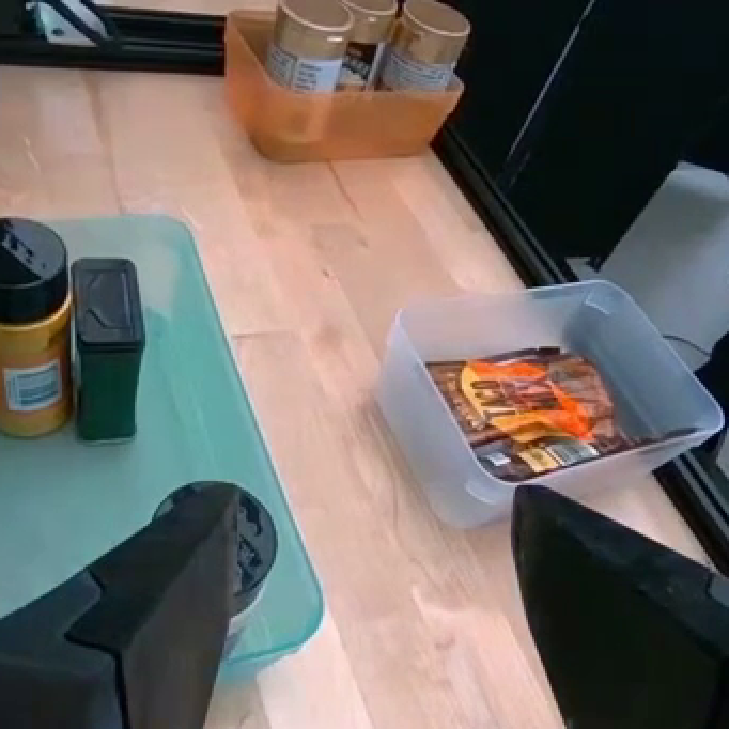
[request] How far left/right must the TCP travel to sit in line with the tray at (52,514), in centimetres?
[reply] left 13.9 cm
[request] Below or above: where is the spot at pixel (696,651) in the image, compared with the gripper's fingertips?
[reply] below
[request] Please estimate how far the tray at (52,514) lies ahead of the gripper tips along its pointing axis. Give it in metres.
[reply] 0.203 m
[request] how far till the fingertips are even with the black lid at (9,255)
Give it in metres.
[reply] 0.196 m
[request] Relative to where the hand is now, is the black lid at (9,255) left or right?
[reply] left
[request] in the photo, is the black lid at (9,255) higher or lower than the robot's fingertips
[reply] higher
